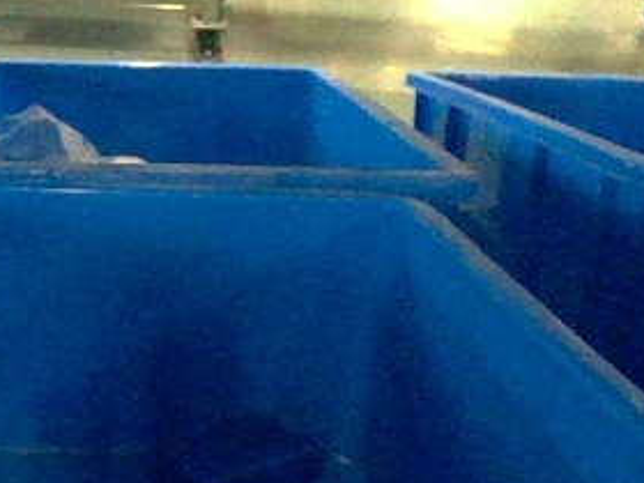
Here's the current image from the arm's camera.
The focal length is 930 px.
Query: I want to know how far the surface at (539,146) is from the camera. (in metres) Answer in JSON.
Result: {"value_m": 0.687}
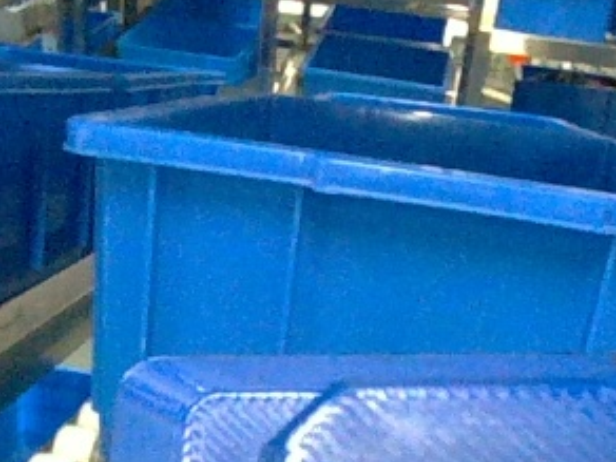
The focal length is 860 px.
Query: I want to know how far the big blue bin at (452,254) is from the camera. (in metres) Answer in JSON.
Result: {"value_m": 0.363}
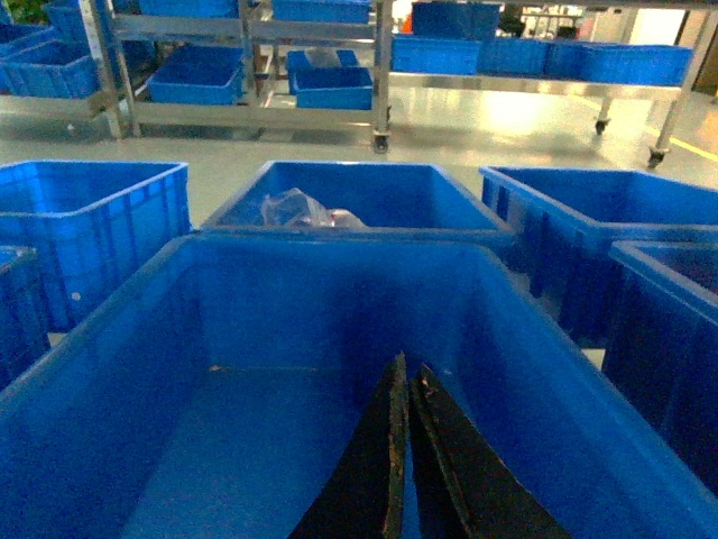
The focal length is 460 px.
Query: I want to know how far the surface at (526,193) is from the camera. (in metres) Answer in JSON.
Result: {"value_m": 0.696}
